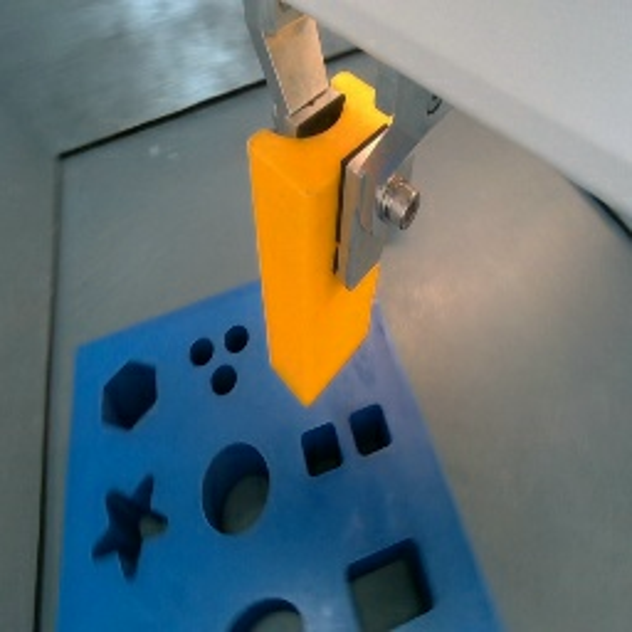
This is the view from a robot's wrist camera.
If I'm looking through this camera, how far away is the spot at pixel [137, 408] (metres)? About 0.310 metres
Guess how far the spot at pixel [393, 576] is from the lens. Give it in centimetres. About 24.9 centimetres
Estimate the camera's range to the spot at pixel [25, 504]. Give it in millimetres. About 278 millimetres
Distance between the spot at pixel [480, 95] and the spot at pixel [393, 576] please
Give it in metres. About 0.240 metres
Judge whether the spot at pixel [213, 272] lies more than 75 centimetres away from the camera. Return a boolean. False
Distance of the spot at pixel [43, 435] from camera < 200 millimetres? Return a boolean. False
